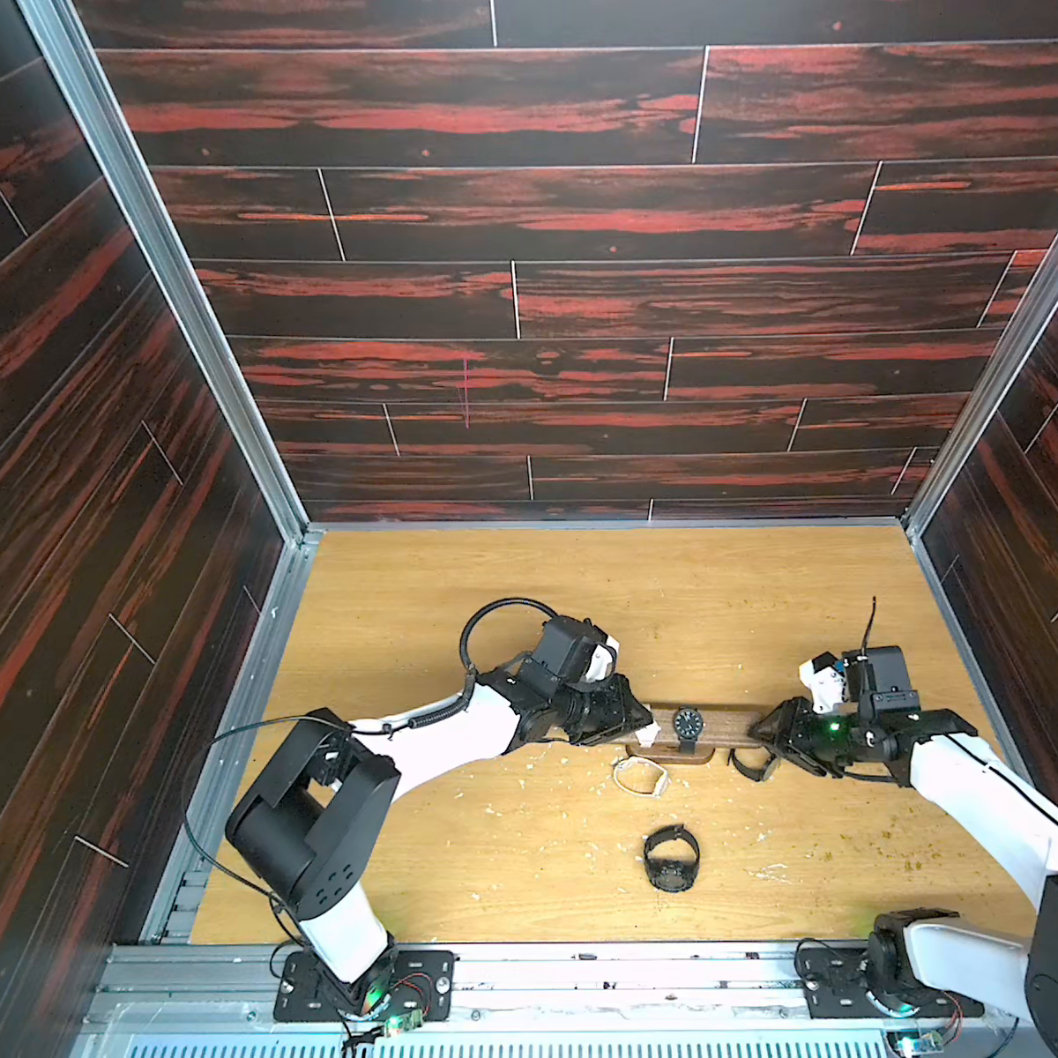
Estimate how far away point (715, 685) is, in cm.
102.8
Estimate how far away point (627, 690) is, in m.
0.79
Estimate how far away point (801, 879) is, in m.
0.83
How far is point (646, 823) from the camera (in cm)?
87.5
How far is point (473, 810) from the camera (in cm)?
89.0
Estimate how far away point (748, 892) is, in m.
0.82
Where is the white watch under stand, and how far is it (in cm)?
(662, 786), 88.0 cm
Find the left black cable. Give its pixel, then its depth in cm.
(488, 602), 86.5 cm
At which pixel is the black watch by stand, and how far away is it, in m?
(733, 757), 0.924 m
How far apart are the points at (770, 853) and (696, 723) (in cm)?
19.3
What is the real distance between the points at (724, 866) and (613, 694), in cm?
28.3
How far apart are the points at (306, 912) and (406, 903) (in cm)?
39.6
